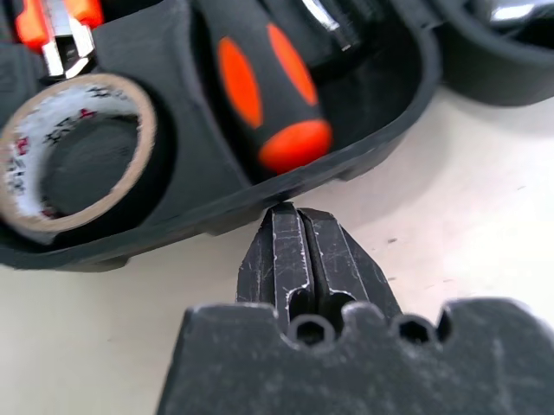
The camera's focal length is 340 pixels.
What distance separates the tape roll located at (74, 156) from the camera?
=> From where the picture was taken, the tape roll located at (74, 156) is about 11.3 centimeters away.
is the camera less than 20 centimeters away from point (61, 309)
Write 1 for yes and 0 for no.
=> 1
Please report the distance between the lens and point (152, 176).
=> The estimated depth of point (152, 176) from the camera is 9.7 centimeters.
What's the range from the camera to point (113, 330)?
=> From the lens, point (113, 330) is about 11.2 centimeters away.
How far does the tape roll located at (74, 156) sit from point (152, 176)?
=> Between point (152, 176) and the tape roll located at (74, 156), the distance is 3.7 centimeters.
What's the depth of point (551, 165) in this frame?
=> Along the camera's viewing axis, point (551, 165) is 10.9 centimeters out.
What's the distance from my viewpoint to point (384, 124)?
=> In this image, the depth of point (384, 124) is roughly 10.6 centimeters.
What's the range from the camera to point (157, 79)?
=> The image puts point (157, 79) at a depth of 11.0 centimeters.
